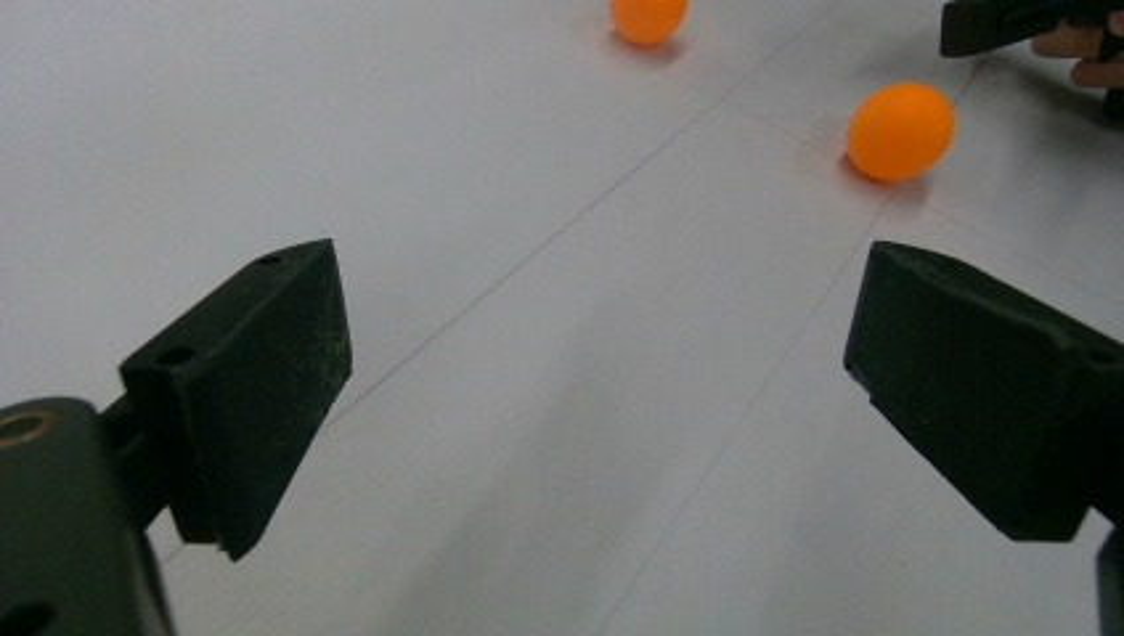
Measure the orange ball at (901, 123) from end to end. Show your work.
Real size ~ 3.9 cm
Endpoints: (901, 83), (901, 178)
Size in the image = 178 - 83 = 95 px
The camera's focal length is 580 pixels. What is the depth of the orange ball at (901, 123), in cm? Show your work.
Distance from the camera = focal length * real size / size in the image = 580 * 3.9 / 95 = 23.8 cm
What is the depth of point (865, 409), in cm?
18.8
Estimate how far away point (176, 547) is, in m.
0.14
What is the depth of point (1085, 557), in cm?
16.6
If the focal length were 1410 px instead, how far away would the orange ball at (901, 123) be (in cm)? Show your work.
Distance from the camera = focal length * real size / size in the image = 1410 * 3.9 / 95 = 57.9 cm
